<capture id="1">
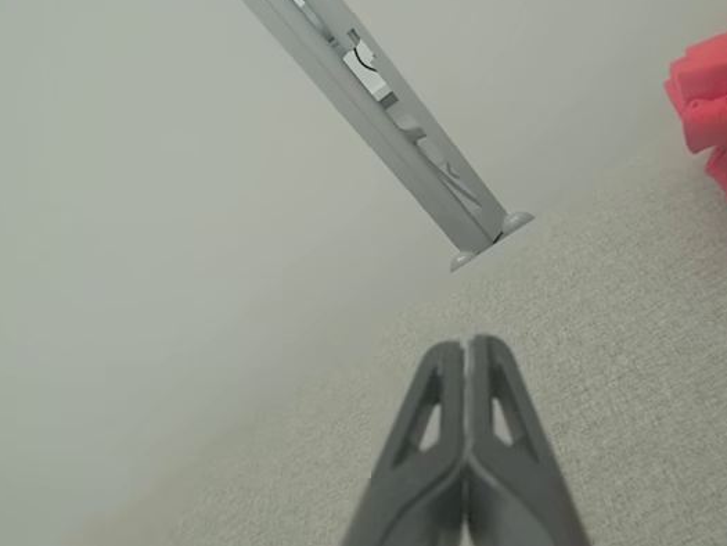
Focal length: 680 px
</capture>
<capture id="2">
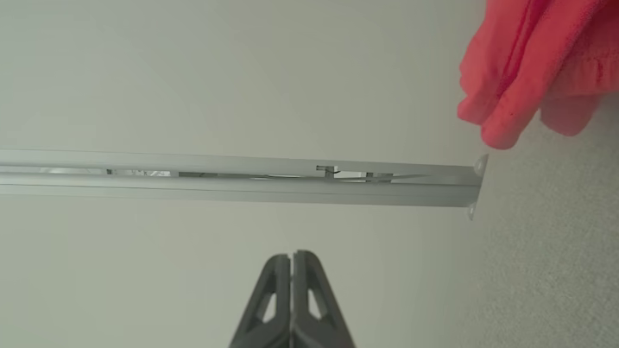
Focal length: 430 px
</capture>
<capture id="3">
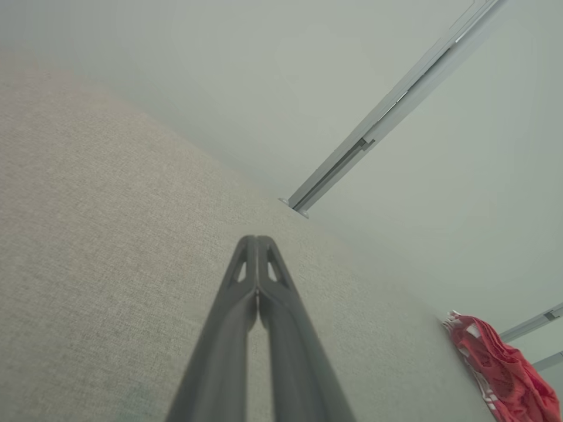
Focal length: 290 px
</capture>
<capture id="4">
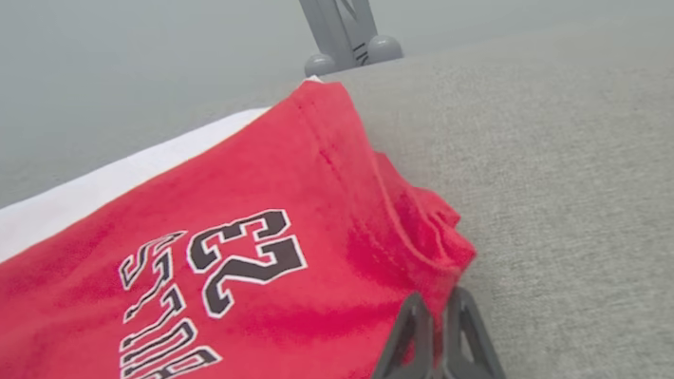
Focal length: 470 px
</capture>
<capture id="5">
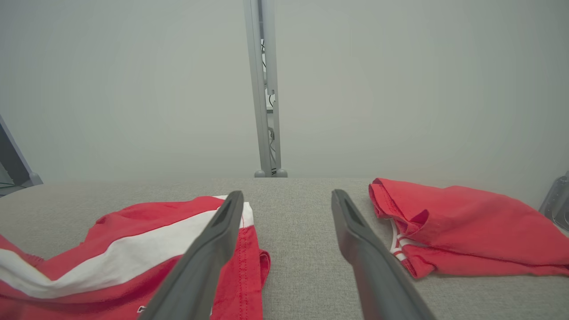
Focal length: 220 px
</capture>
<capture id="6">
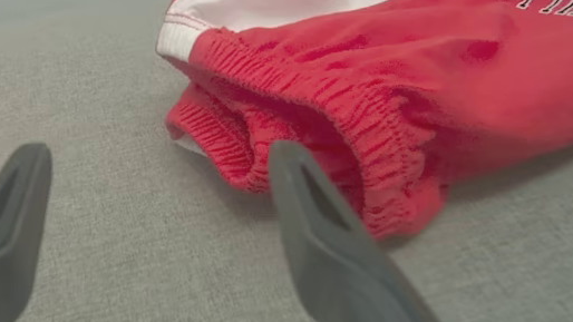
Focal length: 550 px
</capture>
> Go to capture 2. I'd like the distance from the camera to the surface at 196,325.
78.8 cm from the camera.
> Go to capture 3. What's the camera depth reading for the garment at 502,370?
That's 42.9 cm.
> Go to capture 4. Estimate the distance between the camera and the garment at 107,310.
I'd estimate 15.1 cm.
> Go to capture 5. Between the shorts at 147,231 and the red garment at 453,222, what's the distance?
The distance is about 30.5 cm.
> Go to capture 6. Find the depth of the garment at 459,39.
21.8 cm or so.
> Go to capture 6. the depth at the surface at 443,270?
The surface at 443,270 sits about 20.0 cm away.
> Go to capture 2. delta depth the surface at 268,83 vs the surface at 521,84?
49.1 cm behind.
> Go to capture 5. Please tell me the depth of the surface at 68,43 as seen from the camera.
About 62.5 cm.
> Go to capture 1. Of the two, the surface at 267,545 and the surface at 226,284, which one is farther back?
It would be the surface at 226,284.
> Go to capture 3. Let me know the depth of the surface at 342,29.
It's roughly 59.8 cm from the lens.
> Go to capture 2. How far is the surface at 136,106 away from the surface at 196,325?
41.8 cm
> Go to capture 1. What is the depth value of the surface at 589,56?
It's roughly 66.5 cm from the lens.
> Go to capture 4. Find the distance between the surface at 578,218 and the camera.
Roughly 13.6 cm from the viewpoint.
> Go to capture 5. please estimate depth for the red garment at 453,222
Looks like 22.0 cm.
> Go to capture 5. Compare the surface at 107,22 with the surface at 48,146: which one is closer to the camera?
The surface at 107,22 is closer to the camera.
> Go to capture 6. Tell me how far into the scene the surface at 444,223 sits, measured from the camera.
Estimated at 21.5 cm.
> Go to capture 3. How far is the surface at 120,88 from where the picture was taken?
Depth: 62.0 cm.
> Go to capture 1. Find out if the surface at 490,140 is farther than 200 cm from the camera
no
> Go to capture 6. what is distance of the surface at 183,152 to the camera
The camera is 23.8 cm from the surface at 183,152.
